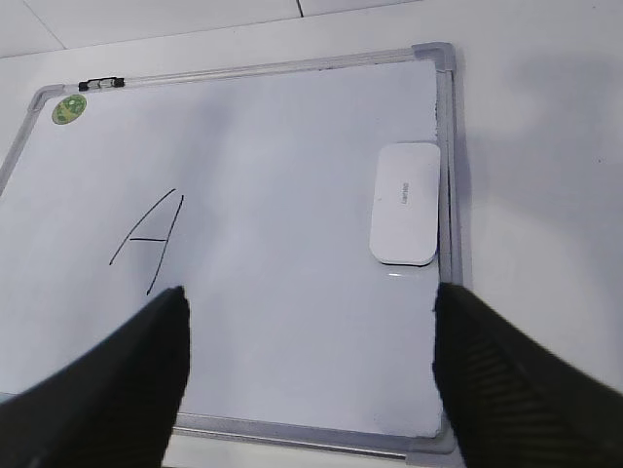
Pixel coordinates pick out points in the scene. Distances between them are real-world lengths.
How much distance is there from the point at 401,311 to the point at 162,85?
0.454 metres

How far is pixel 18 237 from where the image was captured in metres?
0.589

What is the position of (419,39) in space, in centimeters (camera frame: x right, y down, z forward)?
(12.9, -21.7, 59.1)

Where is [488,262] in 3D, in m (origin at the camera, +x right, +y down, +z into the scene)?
(0.161, 0.043, 0.442)

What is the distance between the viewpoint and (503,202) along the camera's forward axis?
466mm

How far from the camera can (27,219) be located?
599 mm

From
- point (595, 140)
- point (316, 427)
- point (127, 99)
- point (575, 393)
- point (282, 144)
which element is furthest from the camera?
point (127, 99)

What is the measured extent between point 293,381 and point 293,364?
0.015 metres

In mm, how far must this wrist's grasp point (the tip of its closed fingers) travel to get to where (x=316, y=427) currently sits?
318

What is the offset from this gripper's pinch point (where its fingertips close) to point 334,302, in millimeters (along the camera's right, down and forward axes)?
(21, 56, 331)

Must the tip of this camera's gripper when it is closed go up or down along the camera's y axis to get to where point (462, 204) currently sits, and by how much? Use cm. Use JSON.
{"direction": "up", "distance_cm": 3.7}

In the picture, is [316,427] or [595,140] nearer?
[316,427]

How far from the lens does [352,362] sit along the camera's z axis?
0.421m

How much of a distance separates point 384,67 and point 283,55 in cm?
14.1

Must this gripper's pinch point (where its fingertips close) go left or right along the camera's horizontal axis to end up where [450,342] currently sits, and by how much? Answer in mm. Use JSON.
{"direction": "right", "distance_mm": 32}

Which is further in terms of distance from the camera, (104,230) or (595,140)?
(104,230)

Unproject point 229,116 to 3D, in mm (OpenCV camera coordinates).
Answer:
(-107, -125, 602)

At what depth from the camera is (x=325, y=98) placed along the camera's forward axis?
1.895 ft

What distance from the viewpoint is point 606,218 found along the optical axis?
0.436 metres

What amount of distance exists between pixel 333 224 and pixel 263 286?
9.5cm

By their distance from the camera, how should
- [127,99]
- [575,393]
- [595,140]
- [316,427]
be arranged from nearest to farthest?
[575,393] → [316,427] → [595,140] → [127,99]

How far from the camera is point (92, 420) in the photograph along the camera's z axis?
7.1 centimetres

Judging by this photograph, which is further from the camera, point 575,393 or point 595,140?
point 595,140

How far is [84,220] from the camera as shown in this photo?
22.69 inches

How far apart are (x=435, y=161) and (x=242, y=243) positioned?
0.216 m

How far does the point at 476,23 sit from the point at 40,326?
23.86 inches

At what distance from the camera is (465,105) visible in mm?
530
